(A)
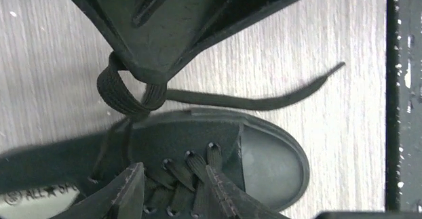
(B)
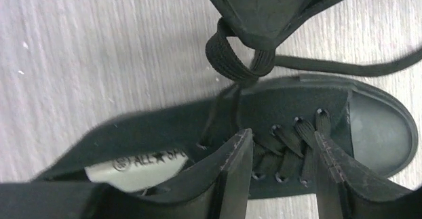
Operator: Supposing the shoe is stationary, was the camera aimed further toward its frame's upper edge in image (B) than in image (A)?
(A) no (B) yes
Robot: (A) no
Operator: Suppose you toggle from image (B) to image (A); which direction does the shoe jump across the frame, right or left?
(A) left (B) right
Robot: (A) left
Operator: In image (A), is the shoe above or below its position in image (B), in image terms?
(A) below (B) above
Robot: (A) below
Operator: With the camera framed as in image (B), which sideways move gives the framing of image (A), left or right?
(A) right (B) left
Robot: (A) right
